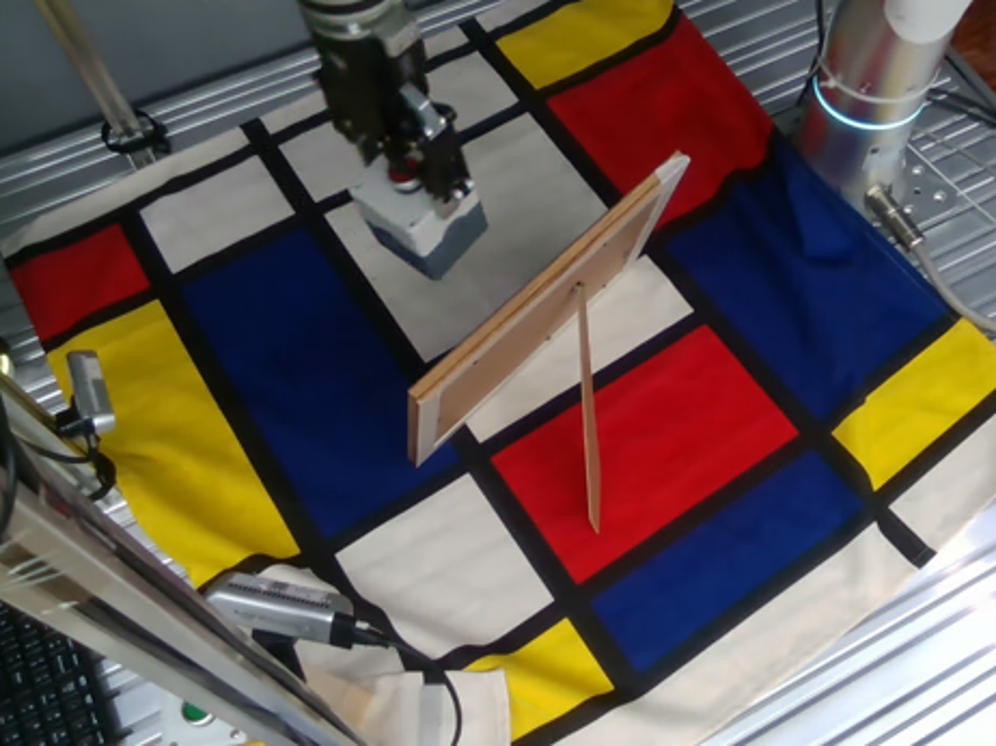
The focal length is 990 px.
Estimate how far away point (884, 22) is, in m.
0.954
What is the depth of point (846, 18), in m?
0.999
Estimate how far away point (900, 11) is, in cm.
92.9
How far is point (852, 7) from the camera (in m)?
0.984
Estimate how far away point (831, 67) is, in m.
1.050
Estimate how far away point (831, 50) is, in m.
1.040
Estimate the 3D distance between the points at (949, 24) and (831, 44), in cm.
12.3
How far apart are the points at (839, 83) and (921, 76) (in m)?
0.083
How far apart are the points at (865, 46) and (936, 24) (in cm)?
7.0
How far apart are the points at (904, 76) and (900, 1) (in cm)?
10.9
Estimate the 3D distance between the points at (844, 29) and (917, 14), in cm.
9.3
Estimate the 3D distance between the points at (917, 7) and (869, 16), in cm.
5.5
